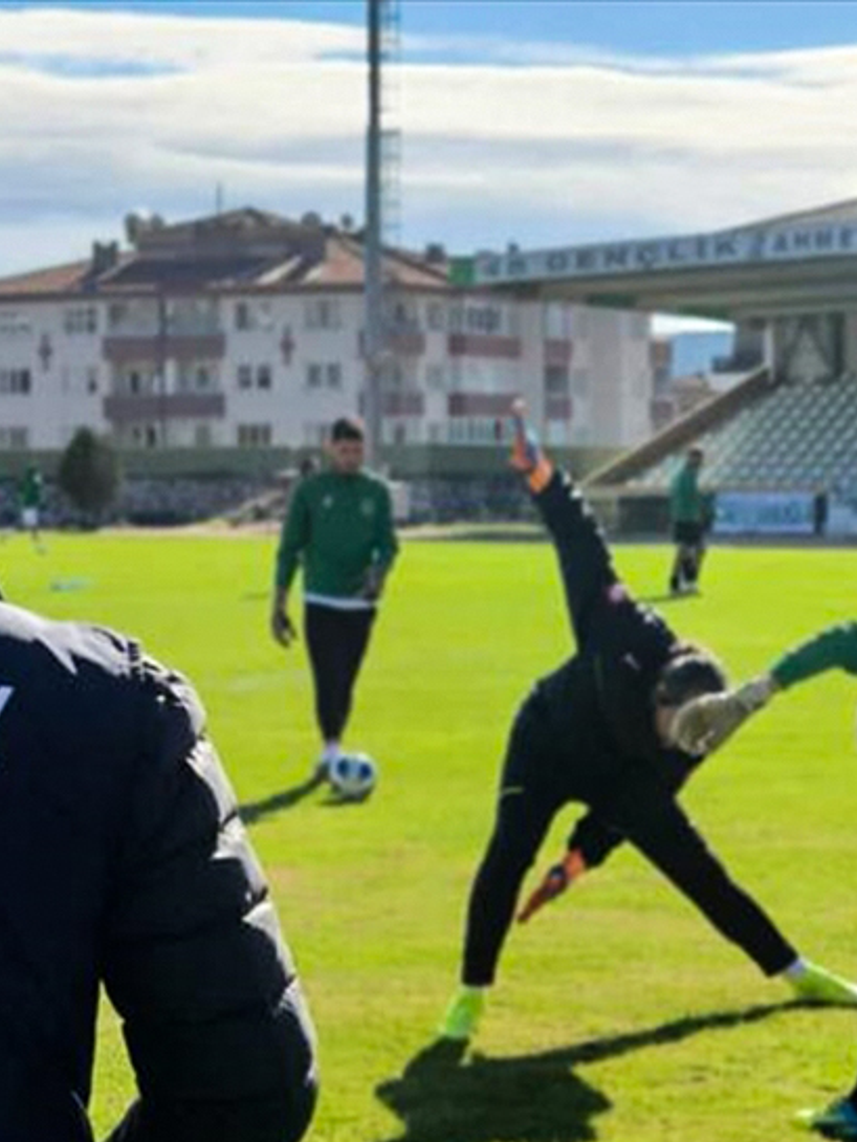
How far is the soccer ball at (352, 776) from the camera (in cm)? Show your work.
Edge pixels: (327, 776), (377, 776)
True size ~ 27.2 cm
Apparent size = 377 - 327 = 50 px
Focal length ~ 2700 px
Depth = focal length * true size / apparent size = 2700 * 27.2 / 50 = 1468.8 cm
